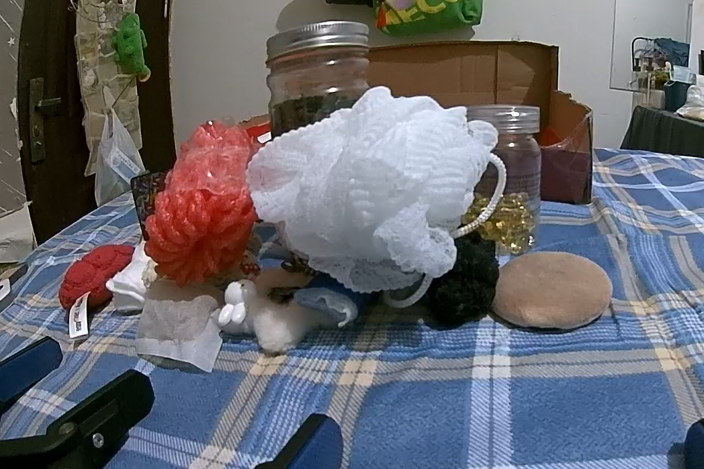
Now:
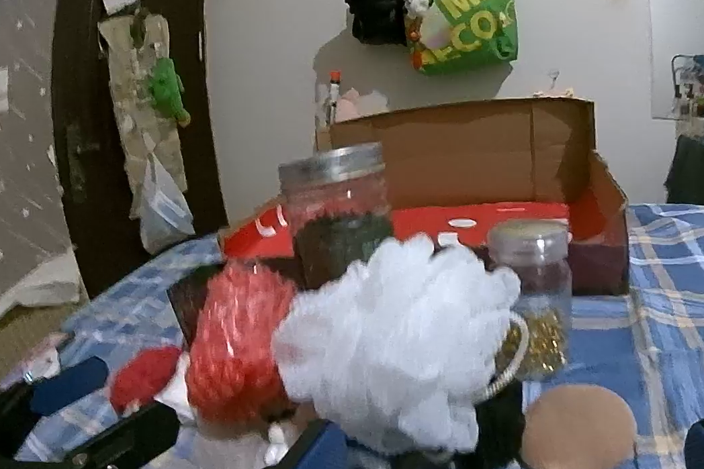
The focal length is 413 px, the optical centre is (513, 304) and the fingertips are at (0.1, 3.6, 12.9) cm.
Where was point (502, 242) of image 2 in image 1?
[476, 113]
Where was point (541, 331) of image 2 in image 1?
[510, 205]
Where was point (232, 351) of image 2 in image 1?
[203, 186]
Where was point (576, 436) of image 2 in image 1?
[553, 287]
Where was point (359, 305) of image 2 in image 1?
[342, 133]
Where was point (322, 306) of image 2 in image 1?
[304, 134]
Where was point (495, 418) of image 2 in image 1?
[470, 259]
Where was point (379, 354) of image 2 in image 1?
[364, 155]
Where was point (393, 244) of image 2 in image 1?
[380, 88]
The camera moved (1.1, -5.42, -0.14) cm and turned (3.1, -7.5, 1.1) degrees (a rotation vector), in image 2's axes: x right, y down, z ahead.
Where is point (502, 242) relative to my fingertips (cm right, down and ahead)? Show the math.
Same point in image 1: (476, 113)
Lens distortion: too large to triangulate
Estimated depth ≈ 19.5 cm
Right of the camera = (x − centre x) × depth / focal length = (502 − 513) × 19.5 / 413 = -0.5 cm
Down from the camera = (y − centre y) × depth / focal length = (242 − 304) × 19.5 / 413 = -2.9 cm
From the fingertips = (right, down, depth) − fingertips = (-0.5, -2.9, 19.5) − (0.1, 3.6, 12.9) = (-0.6, -6.5, 6.6) cm
Between the fingers? no
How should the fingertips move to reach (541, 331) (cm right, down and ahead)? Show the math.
Same point in image 1: (510, 205)
Lens distortion: small
With the camera's turn undone = (510, 205) rotated by (-3.1, 7.5, -1.1) degrees = (562, 227)
Shift in y = 227 − 331 = -104 px
Pixels from centre = 227 − 304 = -77 px
Depth = (focal length × move down − pixels from centre × move ahead) / shift = (413 × (-5.42) − (-77) × (-0.14)) / (-104) = (-2238.46 − 10.78) / (-104) = -2249.24 / (-104) = 21.6 cm
Right of the camera = (x − centre x) × depth / focal length = (541 − 513) × 21.6 / 413 = 1.5 cm
Down from the camera = (y − centre y) × depth / focal length = (331 − 304) × 21.6 / 413 = 1.4 cm
From the fingertips = (right, down, depth) − fingertips = (1.5, 1.4, 21.6) − (0.1, 3.6, 12.9) = (1.4, -2.2, 8.7) cm
Between the fingers? no
